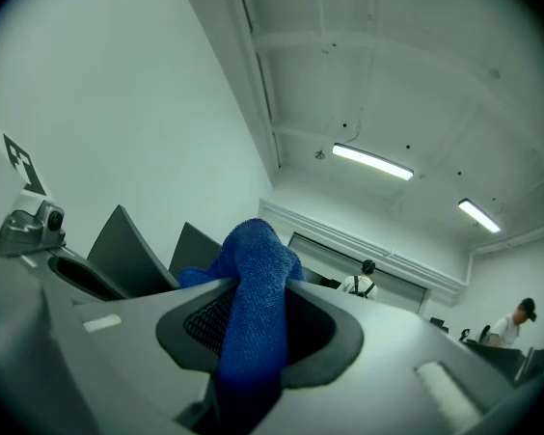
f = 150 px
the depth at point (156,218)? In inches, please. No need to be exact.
about 43 in

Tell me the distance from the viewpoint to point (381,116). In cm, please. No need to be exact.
about 152 cm

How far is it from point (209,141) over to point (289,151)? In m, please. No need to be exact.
about 2.24 m

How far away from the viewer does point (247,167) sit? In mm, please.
about 2204 mm

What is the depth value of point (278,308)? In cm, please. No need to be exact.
about 9 cm

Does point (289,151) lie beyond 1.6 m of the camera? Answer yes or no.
yes

